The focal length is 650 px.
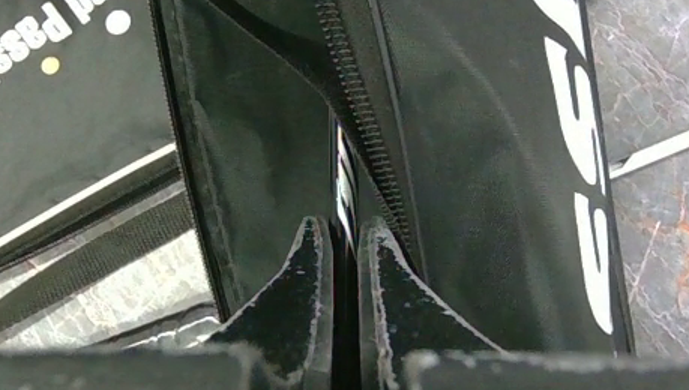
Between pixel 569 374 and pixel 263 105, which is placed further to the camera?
pixel 263 105

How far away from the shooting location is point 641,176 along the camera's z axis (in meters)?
0.303

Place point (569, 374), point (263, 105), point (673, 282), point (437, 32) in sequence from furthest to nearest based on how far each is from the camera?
point (673, 282) > point (263, 105) > point (437, 32) > point (569, 374)

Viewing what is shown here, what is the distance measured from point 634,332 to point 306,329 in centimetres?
26.1

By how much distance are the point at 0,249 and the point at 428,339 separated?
278 mm

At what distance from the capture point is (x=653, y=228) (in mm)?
302

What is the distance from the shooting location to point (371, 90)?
130mm

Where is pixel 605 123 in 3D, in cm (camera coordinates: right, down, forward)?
(12.5, -3.4, 30.6)

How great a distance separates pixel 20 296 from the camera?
32.0 centimetres

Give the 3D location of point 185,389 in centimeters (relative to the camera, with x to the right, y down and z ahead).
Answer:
(-0.8, 1.0, 3.3)

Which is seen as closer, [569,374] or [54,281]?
[569,374]

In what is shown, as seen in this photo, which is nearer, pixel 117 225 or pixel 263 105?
pixel 263 105

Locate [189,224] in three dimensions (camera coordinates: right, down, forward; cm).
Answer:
(-7.4, 1.4, 31.6)

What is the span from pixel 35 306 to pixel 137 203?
0.232 ft

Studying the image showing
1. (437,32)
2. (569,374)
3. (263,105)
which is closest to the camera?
(569,374)

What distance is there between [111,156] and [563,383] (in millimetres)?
300

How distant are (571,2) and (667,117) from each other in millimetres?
139

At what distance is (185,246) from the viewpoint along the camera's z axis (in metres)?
0.317

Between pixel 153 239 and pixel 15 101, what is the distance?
0.094m

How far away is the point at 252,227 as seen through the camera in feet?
0.750

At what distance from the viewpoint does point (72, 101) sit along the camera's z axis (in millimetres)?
312

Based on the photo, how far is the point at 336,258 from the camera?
0.117 m

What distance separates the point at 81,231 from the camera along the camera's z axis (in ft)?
1.032
